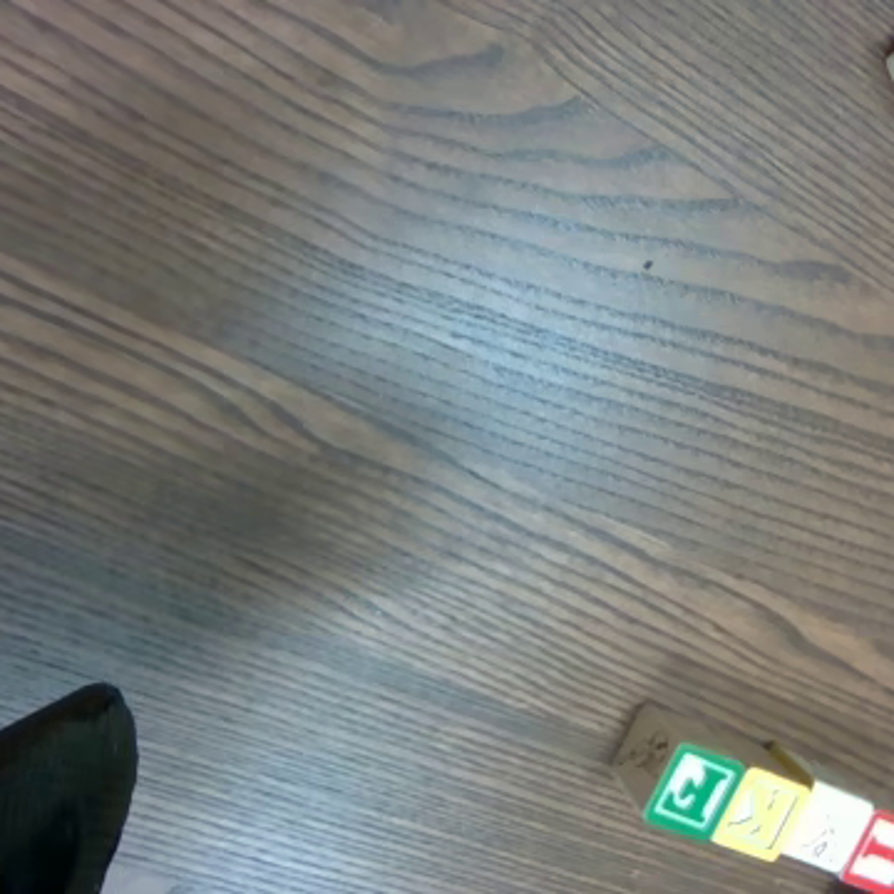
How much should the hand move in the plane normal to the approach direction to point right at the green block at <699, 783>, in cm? It's 5.2 centimeters right and 14.9 centimeters down.
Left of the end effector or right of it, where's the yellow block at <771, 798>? My answer: right.
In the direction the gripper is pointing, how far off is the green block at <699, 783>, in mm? 124 millimeters along the approach axis.
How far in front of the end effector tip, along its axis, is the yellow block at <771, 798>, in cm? 12.8 centimeters more.
